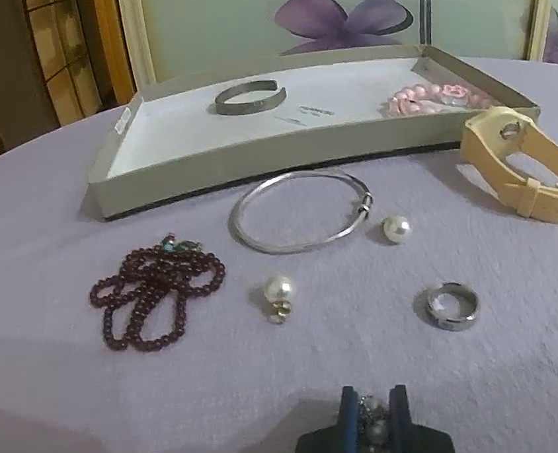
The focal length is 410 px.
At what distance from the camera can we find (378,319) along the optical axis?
149 millimetres

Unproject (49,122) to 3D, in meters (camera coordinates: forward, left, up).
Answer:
(2.261, 1.503, 0.718)

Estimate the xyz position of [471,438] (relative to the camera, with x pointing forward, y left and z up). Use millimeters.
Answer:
(104, -59, -66)

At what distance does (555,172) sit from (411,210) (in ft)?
0.313

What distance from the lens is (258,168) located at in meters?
0.237

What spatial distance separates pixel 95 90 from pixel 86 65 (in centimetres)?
27.1

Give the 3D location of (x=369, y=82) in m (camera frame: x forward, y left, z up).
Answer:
(0.366, -0.079, 0.140)

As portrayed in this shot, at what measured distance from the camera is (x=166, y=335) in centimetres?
15.8

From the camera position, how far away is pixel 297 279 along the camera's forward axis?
0.570 ft

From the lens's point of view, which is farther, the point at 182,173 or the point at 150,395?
the point at 182,173

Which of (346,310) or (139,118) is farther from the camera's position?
(139,118)

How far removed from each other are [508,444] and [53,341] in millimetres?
198

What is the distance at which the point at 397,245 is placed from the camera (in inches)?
7.11

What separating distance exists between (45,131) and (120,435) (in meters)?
2.626

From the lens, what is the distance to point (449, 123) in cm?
23.4

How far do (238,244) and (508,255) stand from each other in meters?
0.129

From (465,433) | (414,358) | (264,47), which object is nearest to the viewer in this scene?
(465,433)

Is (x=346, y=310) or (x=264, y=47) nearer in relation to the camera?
(x=346, y=310)

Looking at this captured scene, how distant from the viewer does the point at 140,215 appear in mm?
237

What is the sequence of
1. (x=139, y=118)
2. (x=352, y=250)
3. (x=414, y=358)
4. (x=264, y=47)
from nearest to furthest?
(x=414, y=358), (x=352, y=250), (x=139, y=118), (x=264, y=47)

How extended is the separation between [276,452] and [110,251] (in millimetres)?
149

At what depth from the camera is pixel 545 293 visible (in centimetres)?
14.4

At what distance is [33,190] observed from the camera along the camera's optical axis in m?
0.315
